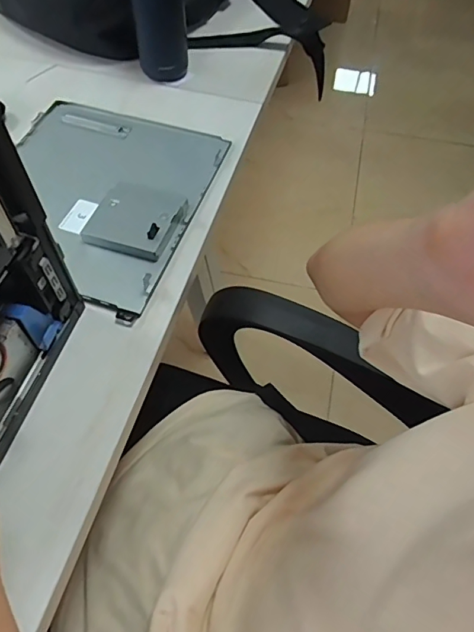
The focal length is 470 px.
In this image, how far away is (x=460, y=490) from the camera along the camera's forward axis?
297 mm

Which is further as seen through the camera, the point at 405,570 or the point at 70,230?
the point at 70,230

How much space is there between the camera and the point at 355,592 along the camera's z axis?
1.093 ft

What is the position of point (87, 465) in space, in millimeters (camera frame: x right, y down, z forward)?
(-138, 137, 435)

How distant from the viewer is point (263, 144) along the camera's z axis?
176.6 centimetres

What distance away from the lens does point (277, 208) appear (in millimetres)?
1711

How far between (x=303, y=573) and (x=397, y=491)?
0.353 ft

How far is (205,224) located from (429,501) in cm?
37.8

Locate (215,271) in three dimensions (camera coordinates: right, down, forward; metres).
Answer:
(-0.065, -0.132, 1.414)

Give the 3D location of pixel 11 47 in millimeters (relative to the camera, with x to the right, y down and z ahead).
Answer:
(-365, -434, 764)

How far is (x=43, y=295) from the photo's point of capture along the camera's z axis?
16.88 inches

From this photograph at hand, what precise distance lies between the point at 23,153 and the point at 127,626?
0.565 m

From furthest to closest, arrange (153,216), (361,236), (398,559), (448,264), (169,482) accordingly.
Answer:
(153,216)
(169,482)
(398,559)
(361,236)
(448,264)

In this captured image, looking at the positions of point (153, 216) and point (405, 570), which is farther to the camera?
point (153, 216)

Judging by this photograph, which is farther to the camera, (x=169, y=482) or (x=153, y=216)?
(x=153, y=216)

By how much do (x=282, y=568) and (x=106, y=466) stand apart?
7.09 inches

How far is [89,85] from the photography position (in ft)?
2.317

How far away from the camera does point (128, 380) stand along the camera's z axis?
0.463 m

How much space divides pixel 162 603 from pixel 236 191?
57.90 inches

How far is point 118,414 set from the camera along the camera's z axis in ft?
1.479

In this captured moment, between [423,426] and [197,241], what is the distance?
1.034 feet

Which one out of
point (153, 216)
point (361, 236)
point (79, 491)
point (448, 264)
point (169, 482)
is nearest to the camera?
point (448, 264)

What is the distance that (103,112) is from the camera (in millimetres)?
664
